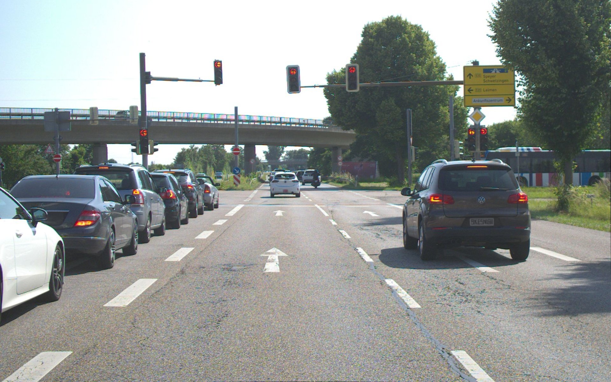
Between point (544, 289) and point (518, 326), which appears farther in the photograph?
point (544, 289)

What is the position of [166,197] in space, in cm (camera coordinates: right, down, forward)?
(-299, 23, 2384)

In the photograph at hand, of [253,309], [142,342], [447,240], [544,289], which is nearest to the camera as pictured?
[142,342]

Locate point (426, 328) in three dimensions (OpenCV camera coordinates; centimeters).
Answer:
(117, 134, 1035)

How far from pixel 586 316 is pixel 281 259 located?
7676 mm

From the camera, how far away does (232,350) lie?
9114 mm

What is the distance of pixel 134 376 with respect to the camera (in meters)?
7.90

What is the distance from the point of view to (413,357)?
870cm

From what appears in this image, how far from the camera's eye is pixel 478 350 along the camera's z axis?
9.16 meters

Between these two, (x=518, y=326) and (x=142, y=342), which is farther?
(x=518, y=326)

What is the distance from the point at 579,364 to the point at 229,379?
2.78 metres

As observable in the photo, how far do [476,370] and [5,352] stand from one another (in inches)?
151

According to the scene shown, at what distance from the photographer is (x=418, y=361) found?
336 inches

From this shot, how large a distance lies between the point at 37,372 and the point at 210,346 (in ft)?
5.64

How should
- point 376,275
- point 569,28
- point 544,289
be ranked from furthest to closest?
point 569,28 > point 376,275 > point 544,289

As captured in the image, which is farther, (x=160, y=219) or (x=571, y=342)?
(x=160, y=219)

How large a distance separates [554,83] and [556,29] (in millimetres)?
1914

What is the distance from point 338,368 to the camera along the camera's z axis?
27.2 ft

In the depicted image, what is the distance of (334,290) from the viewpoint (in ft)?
44.8

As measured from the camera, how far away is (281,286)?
14.0 meters

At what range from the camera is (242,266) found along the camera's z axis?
1693 cm

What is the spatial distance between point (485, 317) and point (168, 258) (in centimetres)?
809

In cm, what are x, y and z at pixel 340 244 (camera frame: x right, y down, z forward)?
(75, 113, 2183)
